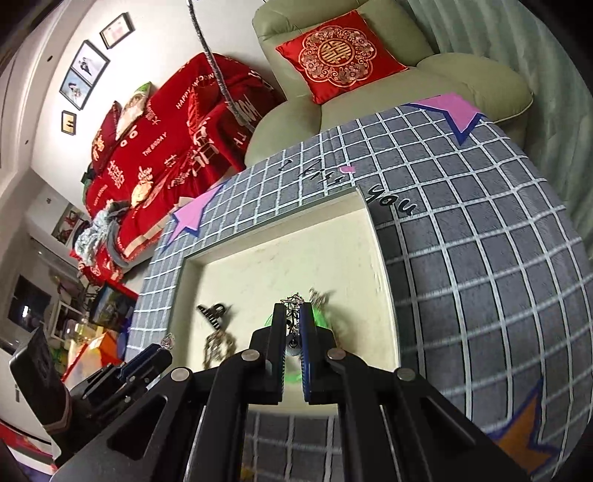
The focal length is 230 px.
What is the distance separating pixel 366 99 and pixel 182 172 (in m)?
0.940

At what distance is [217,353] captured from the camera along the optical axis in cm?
25.2

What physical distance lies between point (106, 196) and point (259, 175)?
2390 mm

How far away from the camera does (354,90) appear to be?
0.664 metres

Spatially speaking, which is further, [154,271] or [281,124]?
[281,124]

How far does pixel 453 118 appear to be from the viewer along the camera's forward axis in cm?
24.2

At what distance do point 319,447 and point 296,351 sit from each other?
0.119 meters

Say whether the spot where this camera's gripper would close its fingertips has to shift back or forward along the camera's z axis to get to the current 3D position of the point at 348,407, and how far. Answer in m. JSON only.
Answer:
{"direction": "back", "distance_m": 0.078}

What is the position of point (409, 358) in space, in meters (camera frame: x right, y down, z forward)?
(0.097, 0.086, 0.153)

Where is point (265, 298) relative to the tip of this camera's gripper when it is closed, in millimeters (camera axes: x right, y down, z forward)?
(-29, 16, 131)

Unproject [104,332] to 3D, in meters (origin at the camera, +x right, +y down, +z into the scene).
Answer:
(-0.655, 0.280, 0.569)

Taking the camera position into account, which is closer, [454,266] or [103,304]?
[454,266]

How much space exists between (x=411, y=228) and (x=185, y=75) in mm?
1607

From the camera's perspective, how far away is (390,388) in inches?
2.44

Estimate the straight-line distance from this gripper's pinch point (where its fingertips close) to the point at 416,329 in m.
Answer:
0.113

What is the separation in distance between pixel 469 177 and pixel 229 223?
36.9cm

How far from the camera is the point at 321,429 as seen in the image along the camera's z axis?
15.5 cm

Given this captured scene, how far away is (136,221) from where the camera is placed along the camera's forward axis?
1.296m

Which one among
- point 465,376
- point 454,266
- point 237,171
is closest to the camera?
point 465,376

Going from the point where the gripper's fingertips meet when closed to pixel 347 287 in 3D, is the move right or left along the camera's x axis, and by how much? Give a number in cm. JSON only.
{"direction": "right", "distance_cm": 5.5}

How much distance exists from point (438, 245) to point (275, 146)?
54.7cm

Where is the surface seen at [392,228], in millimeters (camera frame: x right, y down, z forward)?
(107, -26, 221)

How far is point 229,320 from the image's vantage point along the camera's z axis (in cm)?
27.1

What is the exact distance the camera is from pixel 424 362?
145 mm

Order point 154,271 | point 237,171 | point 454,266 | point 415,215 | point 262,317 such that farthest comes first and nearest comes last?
point 237,171 → point 154,271 → point 262,317 → point 415,215 → point 454,266

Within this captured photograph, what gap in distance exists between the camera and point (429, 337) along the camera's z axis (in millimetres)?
153
